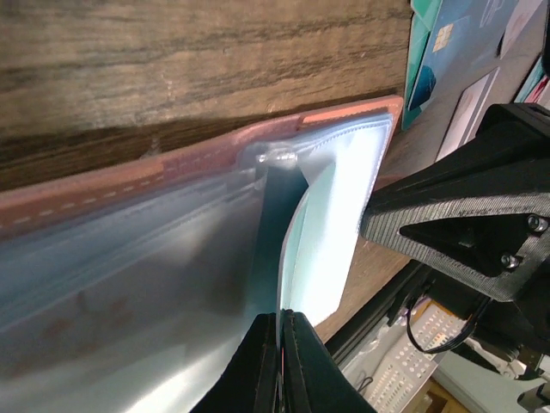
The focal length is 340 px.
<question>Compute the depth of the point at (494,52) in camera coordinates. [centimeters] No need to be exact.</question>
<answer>Approximately 18 centimeters</answer>
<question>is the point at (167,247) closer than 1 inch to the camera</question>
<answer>Nope</answer>
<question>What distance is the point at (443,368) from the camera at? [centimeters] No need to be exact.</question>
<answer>Approximately 323 centimeters</answer>
